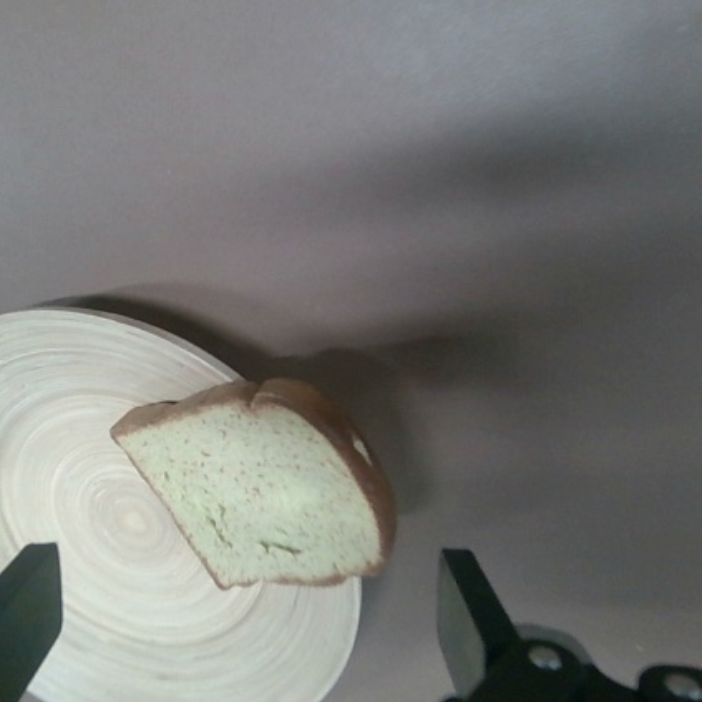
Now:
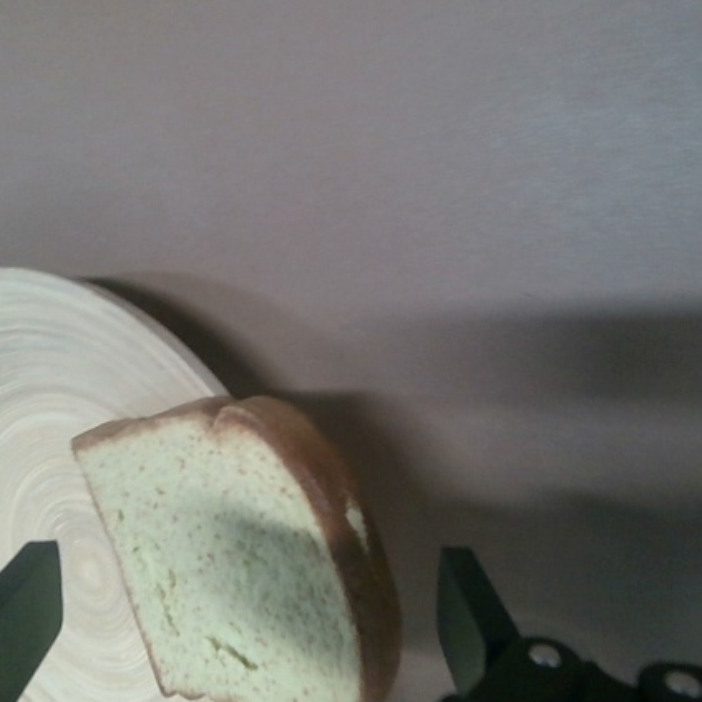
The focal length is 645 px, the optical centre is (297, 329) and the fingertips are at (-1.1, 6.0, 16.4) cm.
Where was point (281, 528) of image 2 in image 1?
[311, 462]
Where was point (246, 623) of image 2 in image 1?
[290, 525]
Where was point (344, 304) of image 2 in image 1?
[305, 290]
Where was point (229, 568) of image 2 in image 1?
[273, 494]
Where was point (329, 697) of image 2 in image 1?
[359, 556]
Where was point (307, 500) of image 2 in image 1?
[329, 442]
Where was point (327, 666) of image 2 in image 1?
[355, 537]
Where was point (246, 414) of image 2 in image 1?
[276, 396]
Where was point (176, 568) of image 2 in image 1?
[225, 502]
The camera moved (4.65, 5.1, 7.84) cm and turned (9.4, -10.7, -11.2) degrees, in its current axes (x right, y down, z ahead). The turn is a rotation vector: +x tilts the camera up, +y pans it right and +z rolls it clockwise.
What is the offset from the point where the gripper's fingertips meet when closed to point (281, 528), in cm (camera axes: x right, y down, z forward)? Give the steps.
In image 1: (311, 462)
Lens distortion: small
Corrected for the turn = (311, 462) rotated by (-9.4, 10.7, 11.2) degrees = (398, 593)
Shift in x = 398 - 281 = 117 px
Pixels from centre = 398 - 297 = 101 px
Depth = (focal length * move right - pixels from centre * move ahead) / shift = (645 * 4.65 - 101 * 7.84) / 117 = (2999.25 - 791.84) / 117 = 2207.41 / 117 = 18.9 cm
Right of the camera = (x - centre x) * depth / focal length = (281 - 297) * 18.9 / 645 = -0.5 cm
Down from the camera = (y - centre y) * depth / focal length = (528 - 329) * 18.9 / 645 = 5.8 cm
From the fingertips = (right, down, depth) - fingertips = (-0.5, 5.8, 18.9) - (-1.1, 6.0, 16.4) = (0.6, -0.2, 2.5) cm
Would the fingertips close on that exact spot? no
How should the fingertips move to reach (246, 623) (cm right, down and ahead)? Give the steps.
In image 1: (290, 525)
Lens distortion: small
Corrected for the turn = (290, 525) rotated by (-9.4, 10.7, 11.2) degrees = (363, 657)
Shift in x = 363 - 246 = 117 px
Pixels from centre = 363 - 297 = 66 px
Depth = (focal length * move right - pixels from centre * move ahead) / shift = (645 * 4.65 - 66 * 7.84) / 117 = (2999.25 - 517.44) / 117 = 2481.81 / 117 = 21.2 cm
Right of the camera = (x - centre x) * depth / focal length = (246 - 297) * 21.2 / 645 = -1.7 cm
Down from the camera = (y - centre y) * depth / focal length = (623 - 329) * 21.2 / 645 = 9.7 cm
From the fingertips = (right, down, depth) - fingertips = (-1.7, 9.7, 21.2) - (-1.1, 6.0, 16.4) = (-0.6, 3.7, 4.8) cm
Would the fingertips close on that exact spot? no
